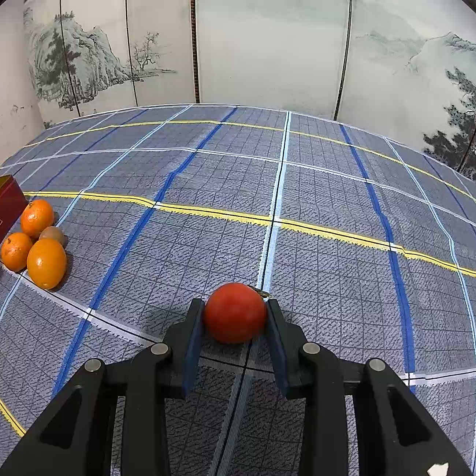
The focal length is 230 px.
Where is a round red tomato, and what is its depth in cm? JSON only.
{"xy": [235, 312], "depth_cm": 10.0}
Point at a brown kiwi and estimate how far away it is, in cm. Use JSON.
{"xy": [53, 234], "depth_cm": 14.4}
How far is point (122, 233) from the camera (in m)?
0.167
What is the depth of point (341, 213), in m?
0.183
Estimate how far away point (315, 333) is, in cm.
11.8
